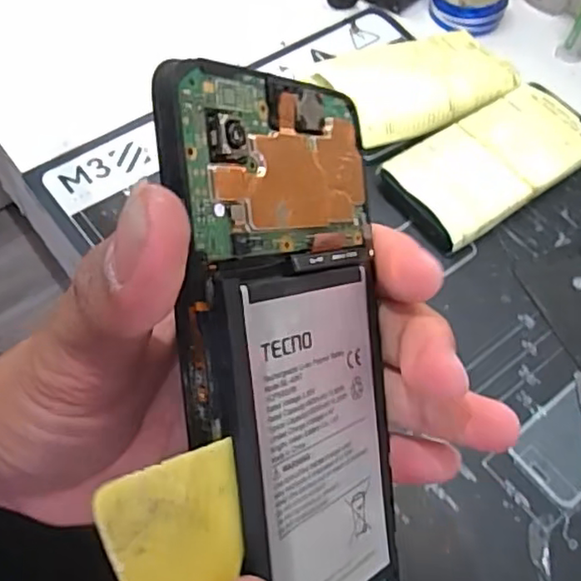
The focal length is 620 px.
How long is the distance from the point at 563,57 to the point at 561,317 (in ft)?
0.85

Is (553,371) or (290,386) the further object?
(553,371)

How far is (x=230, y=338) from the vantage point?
13.1cm

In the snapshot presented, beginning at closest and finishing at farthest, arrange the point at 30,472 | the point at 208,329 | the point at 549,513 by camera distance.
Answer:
the point at 208,329 → the point at 30,472 → the point at 549,513

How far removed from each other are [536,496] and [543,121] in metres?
0.27

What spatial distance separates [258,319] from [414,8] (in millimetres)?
511

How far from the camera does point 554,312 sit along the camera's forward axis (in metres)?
0.40

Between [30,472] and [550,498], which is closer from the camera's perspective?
[30,472]

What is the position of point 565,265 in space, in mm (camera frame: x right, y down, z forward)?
(182, -16, 420)

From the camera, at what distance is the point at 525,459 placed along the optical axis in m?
0.35

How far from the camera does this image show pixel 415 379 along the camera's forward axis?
167mm

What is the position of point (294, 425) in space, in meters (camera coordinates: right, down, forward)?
(0.001, 0.033, 0.149)

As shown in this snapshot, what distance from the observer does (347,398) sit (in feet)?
0.55

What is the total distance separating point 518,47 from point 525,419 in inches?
13.51

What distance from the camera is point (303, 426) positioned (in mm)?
152

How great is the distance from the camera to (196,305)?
0.428 feet

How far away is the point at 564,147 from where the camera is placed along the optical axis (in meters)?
0.45

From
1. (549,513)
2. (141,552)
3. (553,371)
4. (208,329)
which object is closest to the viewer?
(141,552)

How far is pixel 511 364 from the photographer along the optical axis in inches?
14.96

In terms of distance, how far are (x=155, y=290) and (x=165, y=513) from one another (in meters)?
0.04

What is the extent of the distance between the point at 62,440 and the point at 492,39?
1.721 feet

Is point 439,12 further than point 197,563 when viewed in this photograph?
Yes

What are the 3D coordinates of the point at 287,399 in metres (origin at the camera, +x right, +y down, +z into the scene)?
(-0.001, 0.026, 0.147)
